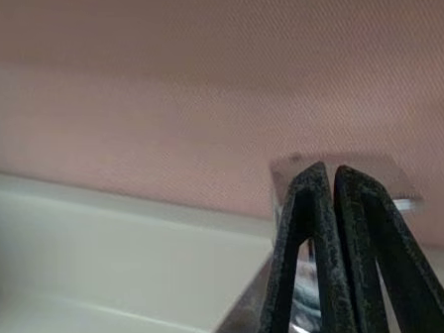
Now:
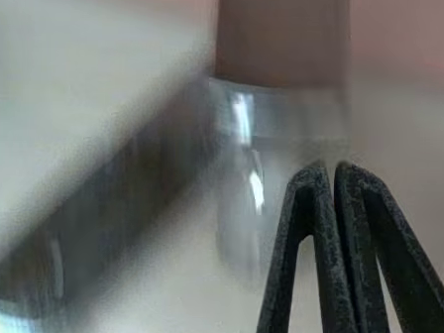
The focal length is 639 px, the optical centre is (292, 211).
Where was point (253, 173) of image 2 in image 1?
out of view
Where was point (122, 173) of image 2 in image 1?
out of view
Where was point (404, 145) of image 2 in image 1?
out of view
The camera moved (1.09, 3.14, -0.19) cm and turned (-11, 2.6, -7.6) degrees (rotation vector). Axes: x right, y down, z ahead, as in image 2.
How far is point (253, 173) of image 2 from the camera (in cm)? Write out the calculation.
Same point in image 1: out of view, so can't triangulate
Depth ≈ 23.0 cm
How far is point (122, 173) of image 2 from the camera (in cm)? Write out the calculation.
Same point in image 1: out of view, so can't triangulate
Depth ≈ 19.9 cm
